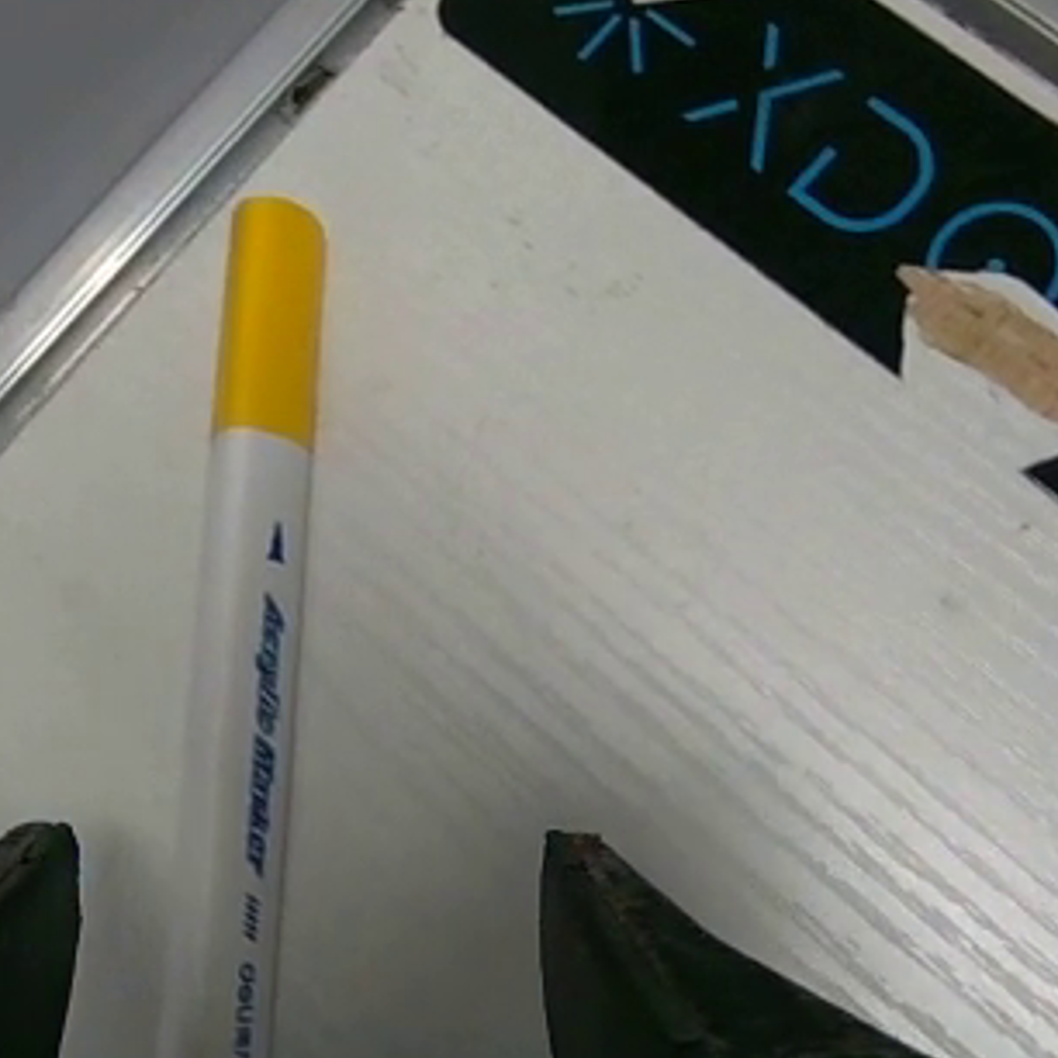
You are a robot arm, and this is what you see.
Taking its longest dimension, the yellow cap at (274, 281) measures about 3.0 centimeters.
